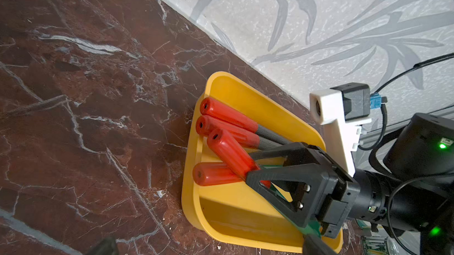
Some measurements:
longest side of the red handle at (209,173) (cm): 5.1
farther from lens, the red grip at (215,108) or the red handle at (209,173): red grip
